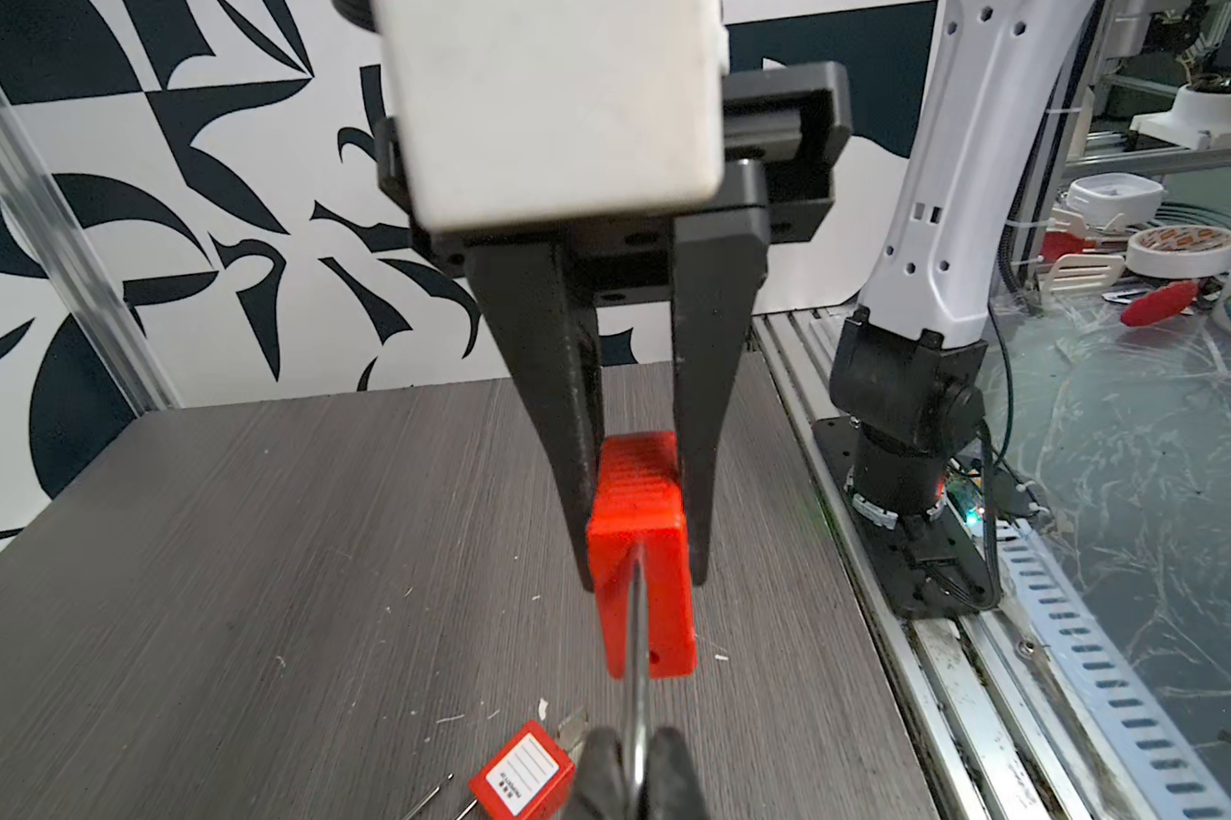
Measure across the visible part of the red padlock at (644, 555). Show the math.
True size: about 2.0 cm
Edge pixels: (589, 561), (688, 552)
Size in the image = sqrt((688 - 589)^2 + (561 - 552)^2) = 99 px
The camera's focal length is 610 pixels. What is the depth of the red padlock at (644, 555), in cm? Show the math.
Depth = focal length * true size / size in the image = 610 * 2.0 / 99 = 12.3 cm
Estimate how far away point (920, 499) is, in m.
0.437
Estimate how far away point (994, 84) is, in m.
0.310
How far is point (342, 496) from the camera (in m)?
0.553
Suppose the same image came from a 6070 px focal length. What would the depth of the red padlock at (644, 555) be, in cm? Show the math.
Depth = focal length * true size / size in the image = 6070 * 2.0 / 99 = 122.6 cm
